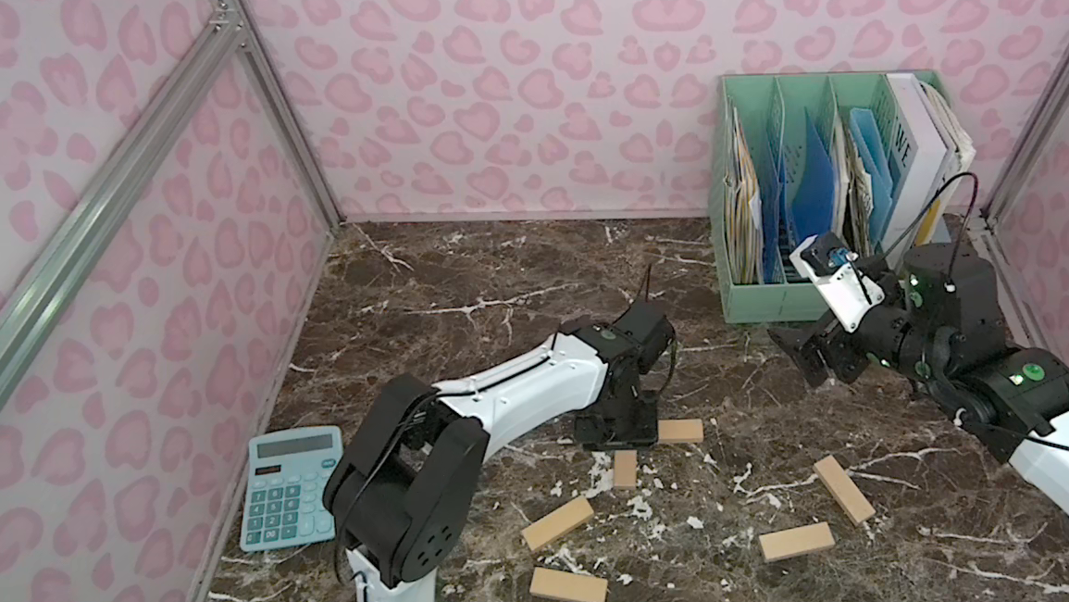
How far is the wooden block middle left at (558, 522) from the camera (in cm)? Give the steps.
Endpoints: (525, 541), (590, 504)
True size ~ 9.2 cm
Apparent size = sqrt((590 - 525)**2 + (541 - 504)**2) = 75 px
Focal length ~ 690 px
Depth = focal length * true size / apparent size = 690 * 9.2 / 75 = 84.6 cm
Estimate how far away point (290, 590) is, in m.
0.841
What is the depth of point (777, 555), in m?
0.852
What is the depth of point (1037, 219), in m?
1.168
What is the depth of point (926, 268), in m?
0.563
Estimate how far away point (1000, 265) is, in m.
1.191
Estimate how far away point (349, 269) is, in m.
1.169
